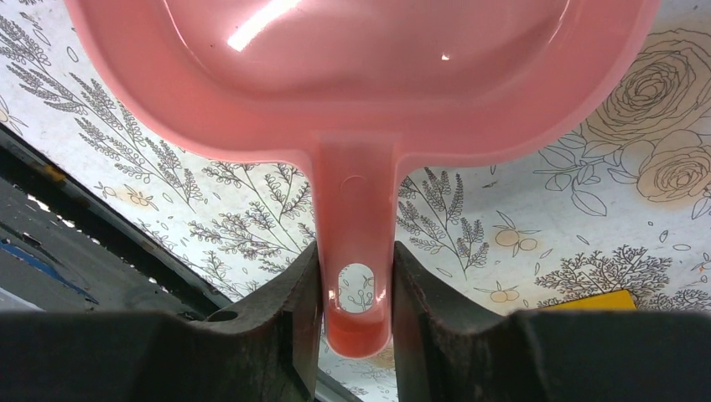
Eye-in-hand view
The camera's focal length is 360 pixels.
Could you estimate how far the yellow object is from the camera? 182 millimetres
